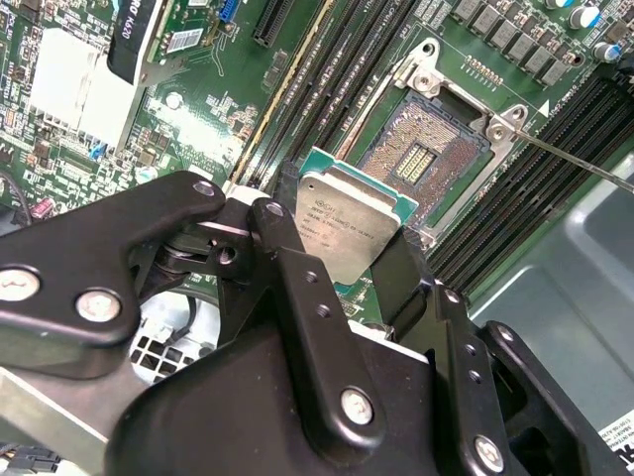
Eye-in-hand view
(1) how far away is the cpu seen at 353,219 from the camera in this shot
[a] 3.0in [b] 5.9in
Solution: b
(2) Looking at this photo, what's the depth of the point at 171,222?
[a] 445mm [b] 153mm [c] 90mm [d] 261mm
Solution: c
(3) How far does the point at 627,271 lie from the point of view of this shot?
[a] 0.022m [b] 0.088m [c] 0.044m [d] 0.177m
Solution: d
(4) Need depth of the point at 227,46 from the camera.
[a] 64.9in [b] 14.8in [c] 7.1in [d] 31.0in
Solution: c
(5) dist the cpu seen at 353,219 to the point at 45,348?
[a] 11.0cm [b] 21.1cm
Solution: a
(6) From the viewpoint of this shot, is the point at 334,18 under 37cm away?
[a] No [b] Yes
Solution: b
